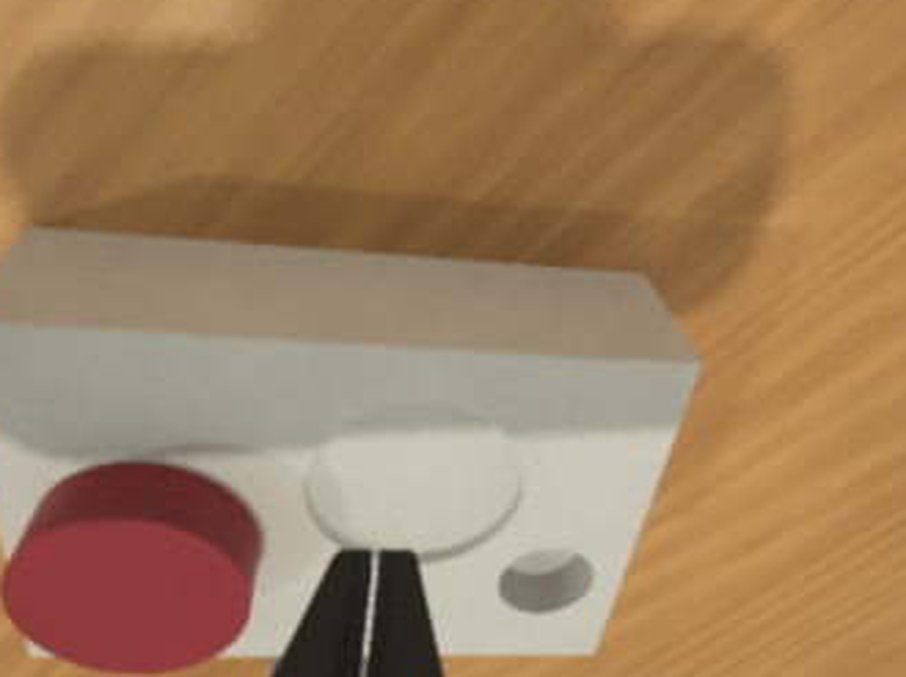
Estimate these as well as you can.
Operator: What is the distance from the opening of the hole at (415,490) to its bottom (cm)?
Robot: 0.3
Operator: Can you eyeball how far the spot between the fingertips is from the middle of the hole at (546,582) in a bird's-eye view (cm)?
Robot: 6.7
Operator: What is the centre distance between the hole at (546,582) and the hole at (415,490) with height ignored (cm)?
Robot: 4.4
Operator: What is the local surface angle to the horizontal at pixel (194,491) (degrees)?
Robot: 89
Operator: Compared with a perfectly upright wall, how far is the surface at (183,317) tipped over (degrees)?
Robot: 0
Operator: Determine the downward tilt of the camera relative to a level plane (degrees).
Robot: 56
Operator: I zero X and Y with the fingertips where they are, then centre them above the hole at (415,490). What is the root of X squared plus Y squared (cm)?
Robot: 2.5
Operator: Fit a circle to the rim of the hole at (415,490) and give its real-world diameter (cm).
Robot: 4.6
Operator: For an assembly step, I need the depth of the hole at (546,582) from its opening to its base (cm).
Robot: 1.1
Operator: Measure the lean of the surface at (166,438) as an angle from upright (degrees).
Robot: 90
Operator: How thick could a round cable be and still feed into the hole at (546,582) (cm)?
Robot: 2.3
